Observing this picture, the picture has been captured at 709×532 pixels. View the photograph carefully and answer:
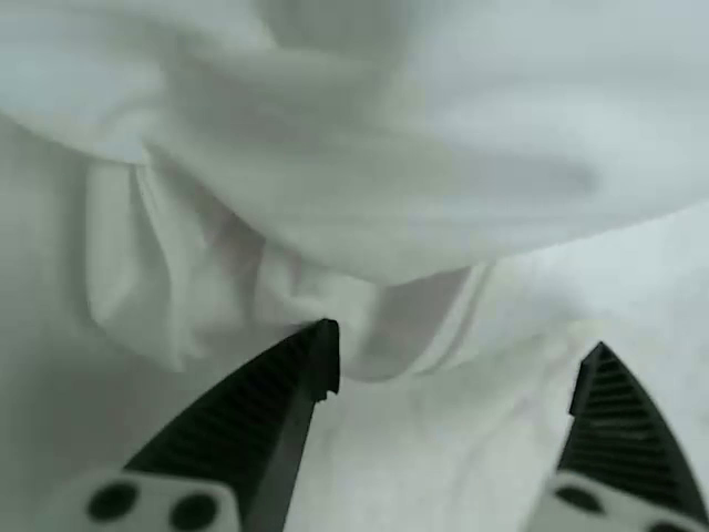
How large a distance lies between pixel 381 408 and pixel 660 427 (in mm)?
66

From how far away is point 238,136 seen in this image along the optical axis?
144 mm

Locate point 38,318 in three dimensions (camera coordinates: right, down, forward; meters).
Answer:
(-0.089, 0.014, 0.135)

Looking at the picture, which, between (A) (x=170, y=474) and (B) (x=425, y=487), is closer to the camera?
(A) (x=170, y=474)

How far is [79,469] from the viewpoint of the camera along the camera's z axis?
0.137 metres

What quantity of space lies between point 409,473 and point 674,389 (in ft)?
0.244

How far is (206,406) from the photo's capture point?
10.5 centimetres

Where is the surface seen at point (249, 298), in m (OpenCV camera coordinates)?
(-0.035, 0.010, 0.148)

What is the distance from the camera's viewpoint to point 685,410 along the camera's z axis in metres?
0.134

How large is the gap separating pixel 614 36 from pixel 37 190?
0.524 ft

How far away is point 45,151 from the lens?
13.7 cm

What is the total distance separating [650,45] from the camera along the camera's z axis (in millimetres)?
133

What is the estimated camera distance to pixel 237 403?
107 millimetres

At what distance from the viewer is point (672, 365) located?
134mm

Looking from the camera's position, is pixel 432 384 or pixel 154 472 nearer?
pixel 154 472

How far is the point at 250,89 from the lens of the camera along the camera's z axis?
0.141 metres

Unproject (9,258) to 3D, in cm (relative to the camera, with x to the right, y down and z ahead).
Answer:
(-9.6, -0.2, 13.5)

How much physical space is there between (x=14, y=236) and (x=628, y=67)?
170 millimetres

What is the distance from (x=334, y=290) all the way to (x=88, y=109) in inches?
3.32

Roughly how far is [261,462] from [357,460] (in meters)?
0.049

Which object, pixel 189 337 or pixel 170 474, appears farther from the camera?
pixel 189 337
